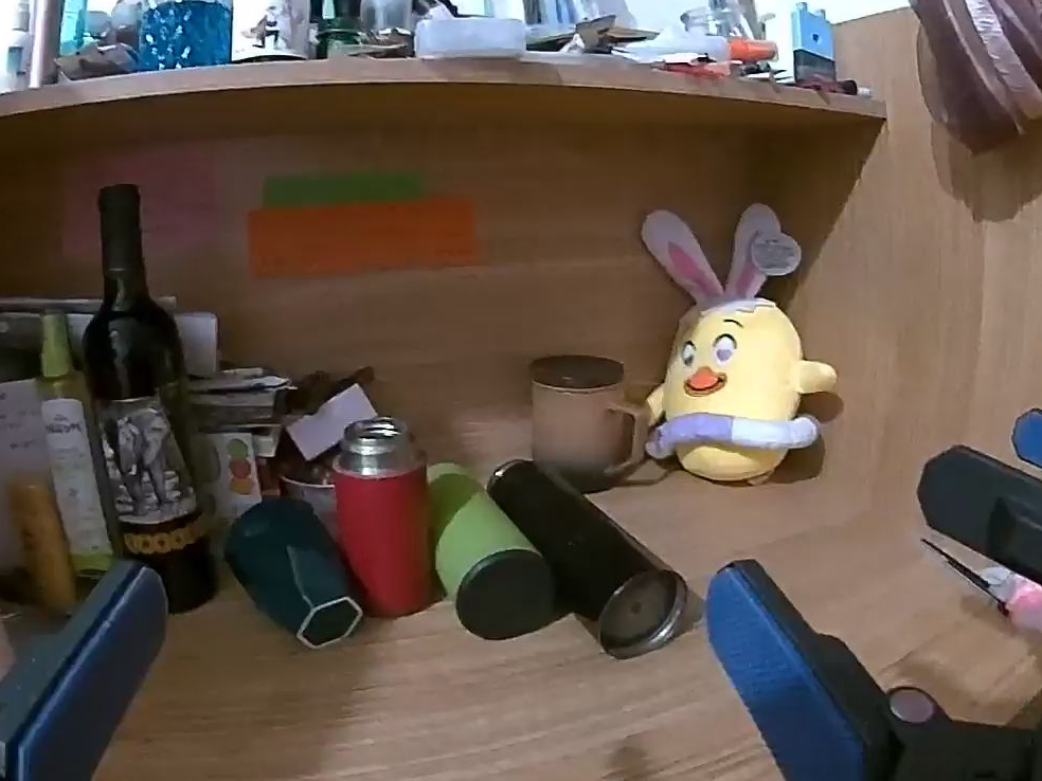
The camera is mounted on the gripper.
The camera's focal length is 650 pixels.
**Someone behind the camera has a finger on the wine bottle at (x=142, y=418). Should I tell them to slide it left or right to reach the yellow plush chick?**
Right.

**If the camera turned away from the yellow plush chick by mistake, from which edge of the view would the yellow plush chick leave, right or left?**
Right.

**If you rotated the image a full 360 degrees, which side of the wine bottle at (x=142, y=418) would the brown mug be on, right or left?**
Right.

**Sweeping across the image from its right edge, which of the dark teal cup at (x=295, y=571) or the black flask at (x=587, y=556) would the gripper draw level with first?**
The black flask.

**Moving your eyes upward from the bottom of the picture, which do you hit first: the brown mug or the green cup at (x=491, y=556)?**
The green cup.

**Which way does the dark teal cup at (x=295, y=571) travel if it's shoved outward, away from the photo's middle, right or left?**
Left.

